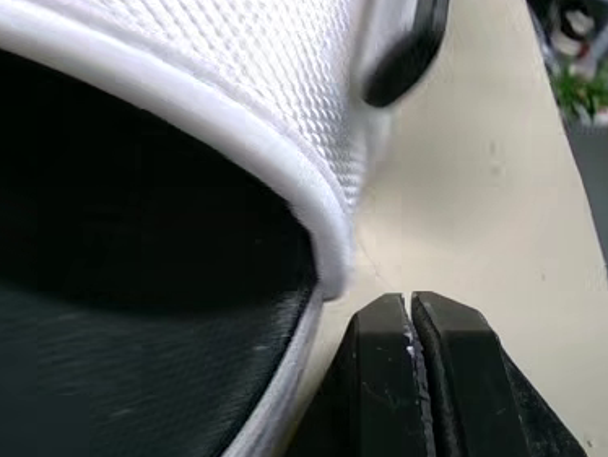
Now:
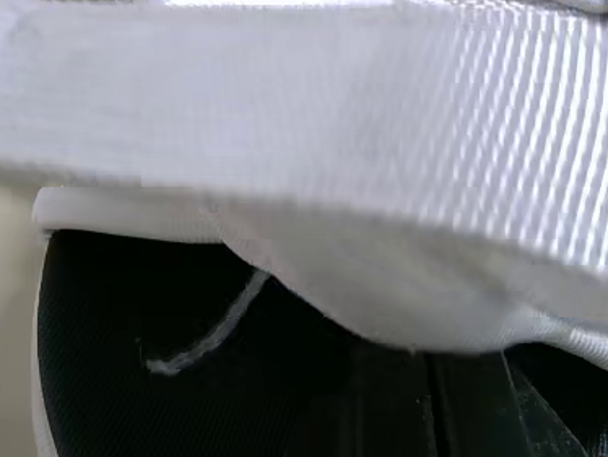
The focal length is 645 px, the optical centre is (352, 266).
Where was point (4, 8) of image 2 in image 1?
out of view
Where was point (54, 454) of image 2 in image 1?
out of view
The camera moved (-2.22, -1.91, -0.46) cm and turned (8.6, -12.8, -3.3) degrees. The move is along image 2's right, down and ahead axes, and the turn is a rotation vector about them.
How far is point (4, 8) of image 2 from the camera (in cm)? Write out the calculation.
Same point in image 1: out of view, so can't triangulate
Depth by eye ≈ 6.7 cm
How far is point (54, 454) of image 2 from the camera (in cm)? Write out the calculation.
Same point in image 1: out of view, so can't triangulate
Depth by eye ≈ 9.8 cm
